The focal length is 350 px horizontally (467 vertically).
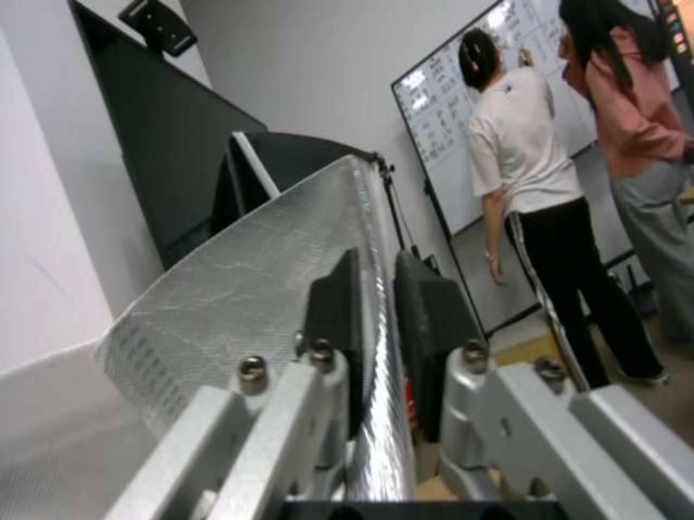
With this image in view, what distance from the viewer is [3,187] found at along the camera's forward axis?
78.8 cm

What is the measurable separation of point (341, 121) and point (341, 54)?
0.38 meters

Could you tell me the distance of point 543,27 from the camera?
7.394 feet

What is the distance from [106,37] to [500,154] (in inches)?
60.16

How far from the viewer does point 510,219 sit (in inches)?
66.98

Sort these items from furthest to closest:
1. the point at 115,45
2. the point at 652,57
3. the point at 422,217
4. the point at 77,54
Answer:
the point at 422,217 → the point at 652,57 → the point at 77,54 → the point at 115,45

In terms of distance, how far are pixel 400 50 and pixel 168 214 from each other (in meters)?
2.26

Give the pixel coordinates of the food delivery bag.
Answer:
(238, 289)

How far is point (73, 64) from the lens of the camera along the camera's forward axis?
878 millimetres

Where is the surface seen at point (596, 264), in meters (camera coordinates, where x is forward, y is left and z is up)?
(1.680, -1.190, -0.020)

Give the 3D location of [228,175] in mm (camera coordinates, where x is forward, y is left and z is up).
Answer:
(1009, 348, 180)

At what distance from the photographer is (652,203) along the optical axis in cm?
148.3

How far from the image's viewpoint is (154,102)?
0.78 meters

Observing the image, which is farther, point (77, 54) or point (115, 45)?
point (77, 54)

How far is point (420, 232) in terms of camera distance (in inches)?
103.08

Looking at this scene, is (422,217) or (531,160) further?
(422,217)

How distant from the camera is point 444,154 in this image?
230.1 centimetres

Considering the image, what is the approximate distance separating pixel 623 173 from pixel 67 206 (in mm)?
2003
